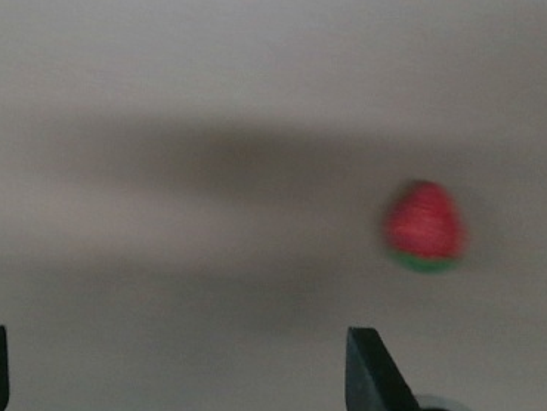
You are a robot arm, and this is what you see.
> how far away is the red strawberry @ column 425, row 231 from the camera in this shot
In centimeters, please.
23.8
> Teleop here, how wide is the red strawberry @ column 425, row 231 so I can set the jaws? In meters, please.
0.033
